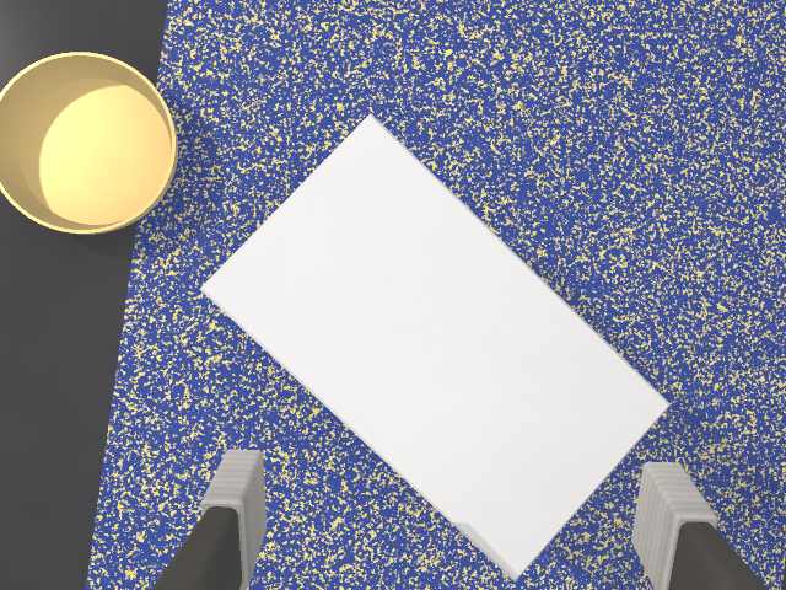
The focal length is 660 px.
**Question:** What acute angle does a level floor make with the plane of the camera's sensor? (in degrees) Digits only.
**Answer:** 6

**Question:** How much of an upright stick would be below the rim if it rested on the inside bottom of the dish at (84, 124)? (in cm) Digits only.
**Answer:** 1.4

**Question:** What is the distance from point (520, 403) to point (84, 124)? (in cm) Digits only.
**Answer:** 18.8

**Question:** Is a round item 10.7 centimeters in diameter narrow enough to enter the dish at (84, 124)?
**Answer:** No.

